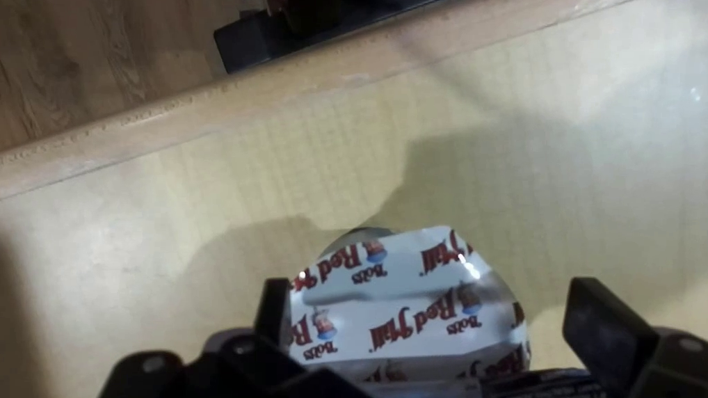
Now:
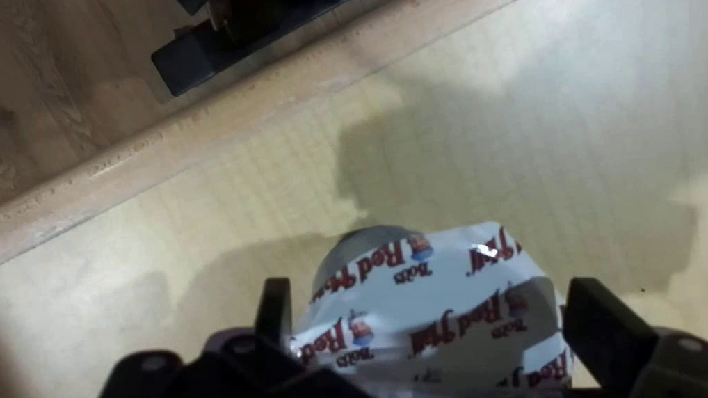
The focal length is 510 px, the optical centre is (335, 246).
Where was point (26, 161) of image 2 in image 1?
[81, 112]
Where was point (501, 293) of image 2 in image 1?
[453, 291]
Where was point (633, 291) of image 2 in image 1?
hidden
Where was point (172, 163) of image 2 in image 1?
[196, 127]
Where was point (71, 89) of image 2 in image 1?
[135, 51]
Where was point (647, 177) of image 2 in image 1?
[642, 219]
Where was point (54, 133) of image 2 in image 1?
[111, 91]
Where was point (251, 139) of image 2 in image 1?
[271, 117]
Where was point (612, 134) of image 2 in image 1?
[614, 172]
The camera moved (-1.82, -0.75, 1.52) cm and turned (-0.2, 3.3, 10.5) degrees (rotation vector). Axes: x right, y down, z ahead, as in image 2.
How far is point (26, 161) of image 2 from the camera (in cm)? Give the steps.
Same point in image 1: (81, 112)
Lens distortion: small
Without the rotation = (81, 112) rotated by (0.2, -3.3, -10.5) degrees = (22, 159)
Disparity in x = 22 - 26 = -4 px, too small to triangulate
Estimated depth ≈ 95.5 cm
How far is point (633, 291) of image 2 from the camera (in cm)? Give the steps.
Same point in image 1: hidden, so can't triangulate
Estimated depth ≈ 26.2 cm
